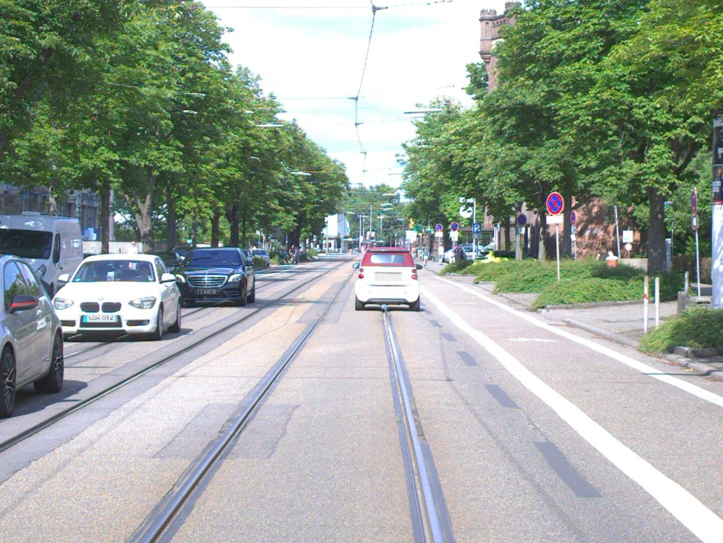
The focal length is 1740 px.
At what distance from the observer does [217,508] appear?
32.8ft

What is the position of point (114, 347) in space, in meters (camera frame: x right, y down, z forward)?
(-3.61, 1.11, 25.46)

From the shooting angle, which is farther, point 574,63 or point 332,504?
point 574,63

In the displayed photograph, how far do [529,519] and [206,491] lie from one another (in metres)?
2.31

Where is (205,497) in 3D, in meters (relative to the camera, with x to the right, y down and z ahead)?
(-0.95, 1.37, 10.63)

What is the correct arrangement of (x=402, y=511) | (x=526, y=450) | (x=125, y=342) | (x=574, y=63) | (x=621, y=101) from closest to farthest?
(x=402, y=511)
(x=526, y=450)
(x=125, y=342)
(x=621, y=101)
(x=574, y=63)

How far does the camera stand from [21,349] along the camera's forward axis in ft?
50.0

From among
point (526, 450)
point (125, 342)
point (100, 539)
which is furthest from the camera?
point (125, 342)

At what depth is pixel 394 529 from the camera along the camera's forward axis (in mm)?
9334

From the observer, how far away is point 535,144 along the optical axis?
7252 centimetres

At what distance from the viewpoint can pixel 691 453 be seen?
13.2m

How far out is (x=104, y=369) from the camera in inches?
829

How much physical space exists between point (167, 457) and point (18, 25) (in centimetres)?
2530

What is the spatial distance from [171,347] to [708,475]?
582 inches

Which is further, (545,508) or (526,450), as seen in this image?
(526,450)

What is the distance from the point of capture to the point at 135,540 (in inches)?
351

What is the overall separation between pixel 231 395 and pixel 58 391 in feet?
5.97

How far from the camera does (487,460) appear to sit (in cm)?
1236

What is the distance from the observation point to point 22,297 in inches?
629

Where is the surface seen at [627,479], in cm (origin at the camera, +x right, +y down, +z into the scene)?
(176, 137, 1152)

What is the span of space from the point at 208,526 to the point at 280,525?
0.39m

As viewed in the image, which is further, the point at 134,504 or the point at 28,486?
the point at 28,486

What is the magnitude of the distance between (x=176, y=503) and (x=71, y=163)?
39331 mm
